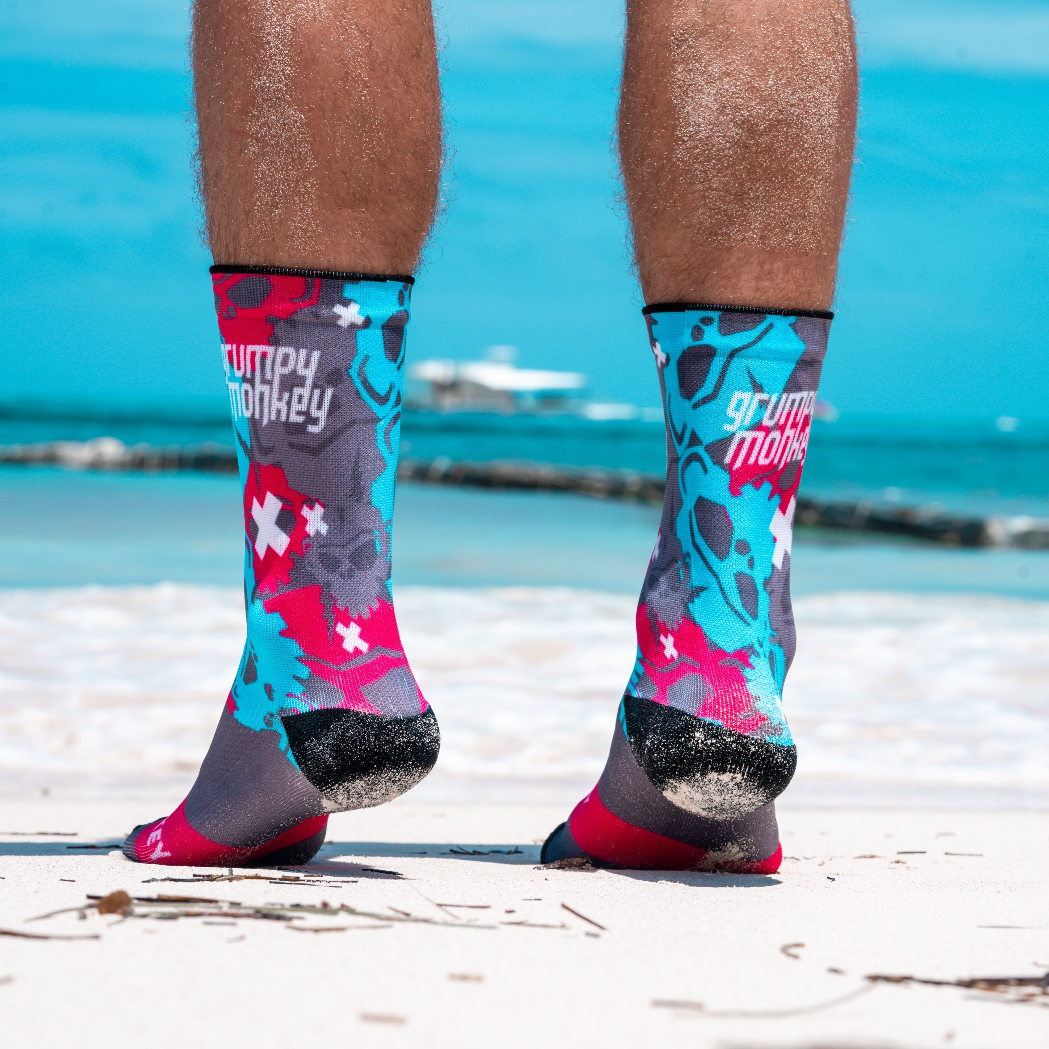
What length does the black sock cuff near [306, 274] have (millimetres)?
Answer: 91 mm
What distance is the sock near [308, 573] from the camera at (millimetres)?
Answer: 864 mm
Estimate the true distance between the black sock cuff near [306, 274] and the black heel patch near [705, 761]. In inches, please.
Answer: 10.9 in
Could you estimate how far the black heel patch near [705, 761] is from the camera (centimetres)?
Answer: 83.2 cm
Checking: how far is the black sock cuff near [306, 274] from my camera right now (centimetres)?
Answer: 84.6 cm
